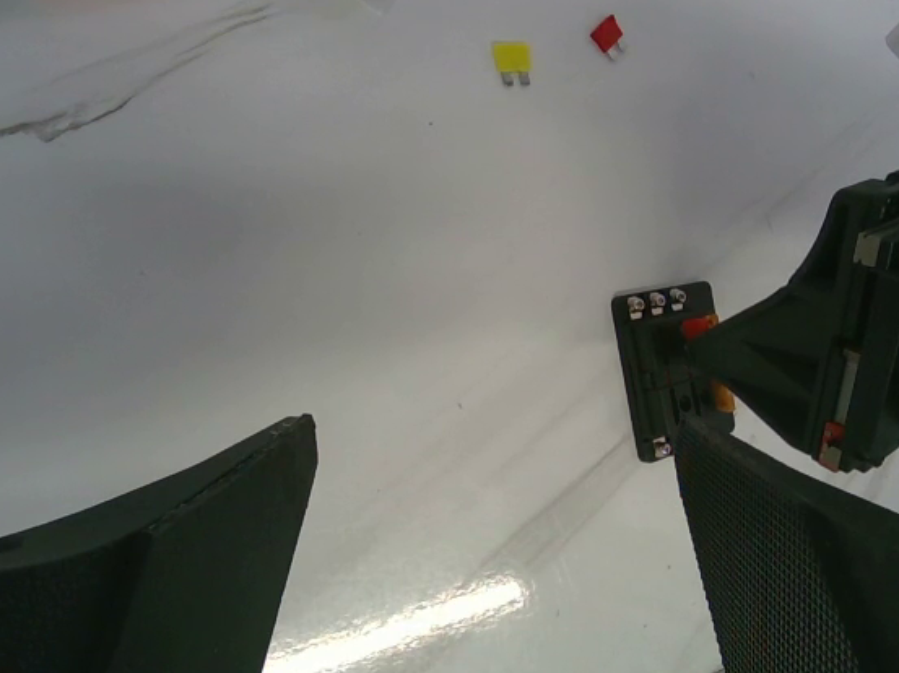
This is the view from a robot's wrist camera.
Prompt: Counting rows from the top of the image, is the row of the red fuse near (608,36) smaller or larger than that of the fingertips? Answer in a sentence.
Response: The row number is smaller for the red fuse near (608,36).

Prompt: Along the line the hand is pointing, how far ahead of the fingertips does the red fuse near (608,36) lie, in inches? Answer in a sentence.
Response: The forward distance from the fingertips along the tool axis to the red fuse near (608,36) is 9.9in.

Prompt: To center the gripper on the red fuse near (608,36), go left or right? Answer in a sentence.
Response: In the photo, the red fuse near (608,36) is found to the right of the gripper.

